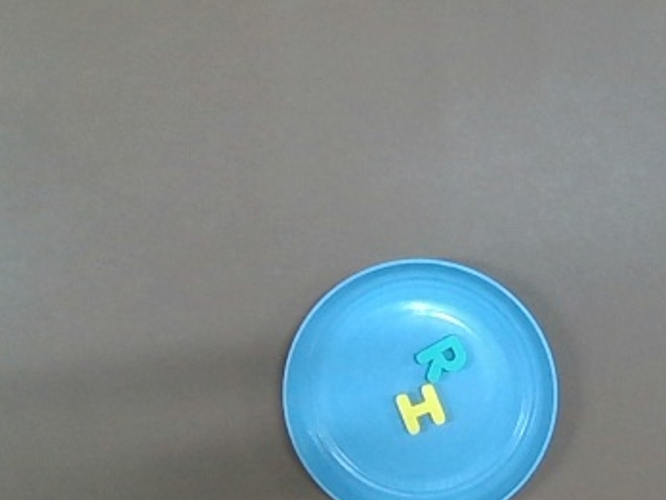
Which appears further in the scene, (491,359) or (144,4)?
(144,4)

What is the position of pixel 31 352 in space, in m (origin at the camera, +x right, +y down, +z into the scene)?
(-0.230, 0.080, 0.591)

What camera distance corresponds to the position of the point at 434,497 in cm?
53.0

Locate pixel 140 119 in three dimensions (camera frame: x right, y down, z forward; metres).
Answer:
(-0.142, -0.097, 0.578)

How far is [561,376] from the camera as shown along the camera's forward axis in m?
0.528

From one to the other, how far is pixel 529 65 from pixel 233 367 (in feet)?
1.029

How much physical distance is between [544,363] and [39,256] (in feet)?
1.275

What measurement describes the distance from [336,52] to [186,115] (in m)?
0.122

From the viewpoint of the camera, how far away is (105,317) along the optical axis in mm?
582

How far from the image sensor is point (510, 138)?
0.536 meters

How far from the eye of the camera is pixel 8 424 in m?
0.594

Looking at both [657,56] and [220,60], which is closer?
[657,56]

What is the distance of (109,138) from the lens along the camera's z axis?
58.2 centimetres

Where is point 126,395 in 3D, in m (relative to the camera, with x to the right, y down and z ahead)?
(-0.156, 0.113, 0.579)

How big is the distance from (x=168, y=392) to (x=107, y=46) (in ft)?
0.862

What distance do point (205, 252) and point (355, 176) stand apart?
12.7 centimetres

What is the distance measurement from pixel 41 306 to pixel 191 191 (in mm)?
147

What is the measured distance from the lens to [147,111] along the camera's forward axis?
577mm

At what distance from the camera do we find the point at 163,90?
57.5cm

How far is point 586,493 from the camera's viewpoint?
20.68 inches
